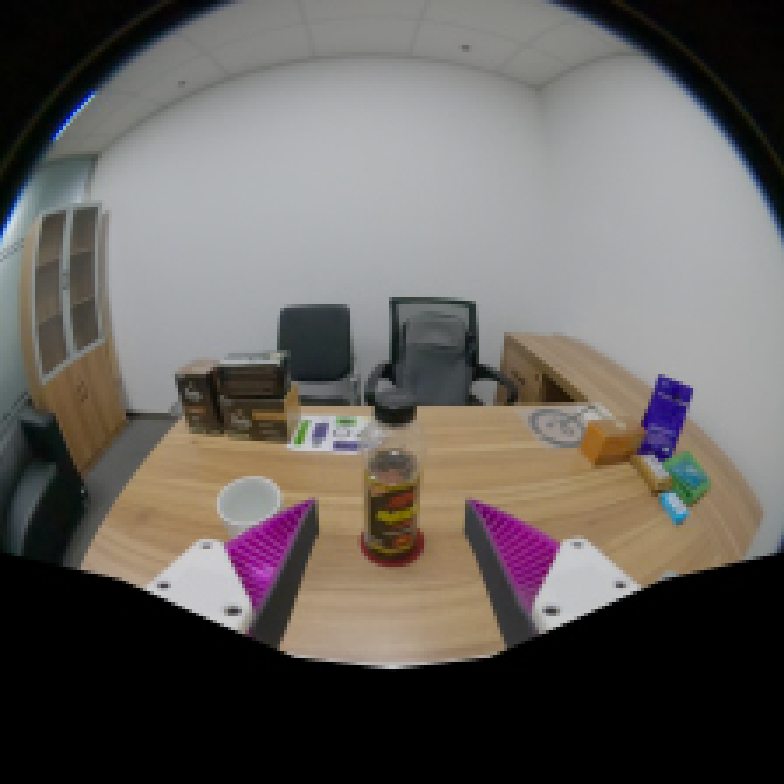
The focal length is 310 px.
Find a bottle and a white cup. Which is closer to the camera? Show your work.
Bottle: pixel (393, 446), depth ~ 27.8 cm
White cup: pixel (246, 502), depth ~ 36.5 cm
Depths: 27.8 < 36.5
Closer to the camera: bottle
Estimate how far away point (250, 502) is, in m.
0.37
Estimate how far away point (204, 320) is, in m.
1.66
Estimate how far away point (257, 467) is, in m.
0.52
